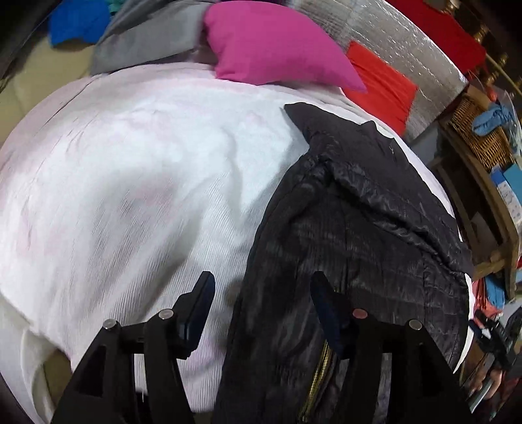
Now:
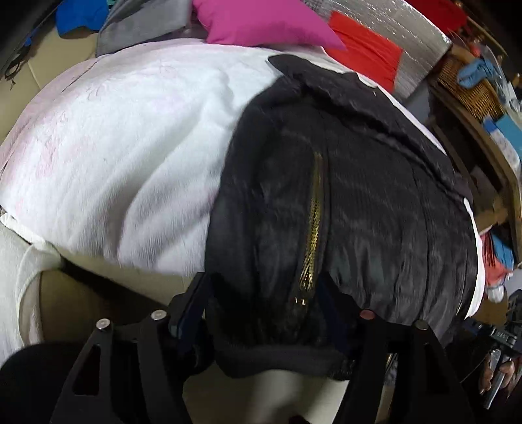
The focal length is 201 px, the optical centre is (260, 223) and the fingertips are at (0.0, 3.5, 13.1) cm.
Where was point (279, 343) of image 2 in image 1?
out of view
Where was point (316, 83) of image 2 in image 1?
[344, 173]
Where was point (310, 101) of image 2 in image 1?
[333, 191]
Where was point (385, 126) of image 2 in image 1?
[408, 224]
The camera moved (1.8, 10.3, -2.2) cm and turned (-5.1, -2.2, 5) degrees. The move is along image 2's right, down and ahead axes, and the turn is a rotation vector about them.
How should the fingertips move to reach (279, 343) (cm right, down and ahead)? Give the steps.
Same point in image 1: out of view, so can't triangulate
Depth by eye ~ 13.2 cm
Right of the camera ~ 1.4 cm
Down from the camera ~ 9.1 cm
From the fingertips = (right, down, depth) - fingertips = (1.4, 9.1, 13.2) - (0.0, 3.5, 13.1) = (1.4, 5.6, 0.1) cm
Is that point where the fingertips would close? no
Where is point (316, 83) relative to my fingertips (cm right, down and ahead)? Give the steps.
Same point in image 1: (344, 173)
Lens distortion: too large to triangulate
Depth by eye ~ 20.4 cm
Right of the camera ~ 7.1 cm
Down from the camera ~ -18.1 cm
From the fingertips = (right, down, depth) - fingertips = (7.1, -18.1, 20.4) - (0.0, 3.5, 13.1) = (7.1, -21.6, 7.3) cm
Is that point where the fingertips would close? no
